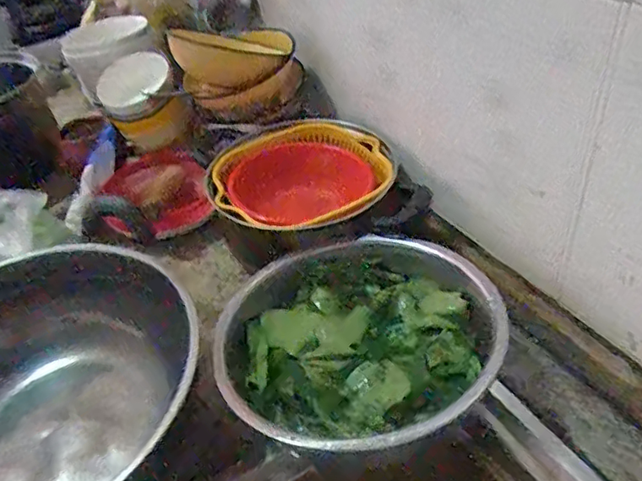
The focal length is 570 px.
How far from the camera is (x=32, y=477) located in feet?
1.86

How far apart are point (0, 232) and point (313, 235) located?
439 mm

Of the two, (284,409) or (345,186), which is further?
(345,186)

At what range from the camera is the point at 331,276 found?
628 mm

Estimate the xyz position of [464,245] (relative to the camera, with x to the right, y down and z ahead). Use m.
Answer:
(0.163, 0.006, 0.648)

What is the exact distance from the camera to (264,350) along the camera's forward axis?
1.877 ft

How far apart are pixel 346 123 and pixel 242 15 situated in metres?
0.30

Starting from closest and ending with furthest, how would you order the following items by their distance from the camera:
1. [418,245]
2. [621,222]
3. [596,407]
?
[621,222]
[596,407]
[418,245]

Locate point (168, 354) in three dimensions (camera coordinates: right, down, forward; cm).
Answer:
(-18.9, 14.2, 70.4)

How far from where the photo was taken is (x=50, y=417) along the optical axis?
59.0 cm

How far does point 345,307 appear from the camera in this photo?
1.990ft

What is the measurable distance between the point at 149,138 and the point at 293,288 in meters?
0.41

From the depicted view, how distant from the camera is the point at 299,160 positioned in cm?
81.1

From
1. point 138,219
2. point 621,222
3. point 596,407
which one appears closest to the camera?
point 621,222

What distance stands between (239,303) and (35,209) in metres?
0.37

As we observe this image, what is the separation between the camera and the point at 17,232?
0.78 m

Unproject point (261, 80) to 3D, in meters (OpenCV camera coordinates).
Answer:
(-0.086, -0.232, 0.824)

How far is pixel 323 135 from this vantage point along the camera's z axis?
0.81 m

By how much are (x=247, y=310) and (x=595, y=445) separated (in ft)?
1.19

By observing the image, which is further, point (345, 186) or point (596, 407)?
point (345, 186)

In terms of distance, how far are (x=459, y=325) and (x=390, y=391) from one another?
107 mm

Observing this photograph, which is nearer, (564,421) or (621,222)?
(621,222)

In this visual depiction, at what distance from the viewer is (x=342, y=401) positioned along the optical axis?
0.52 metres
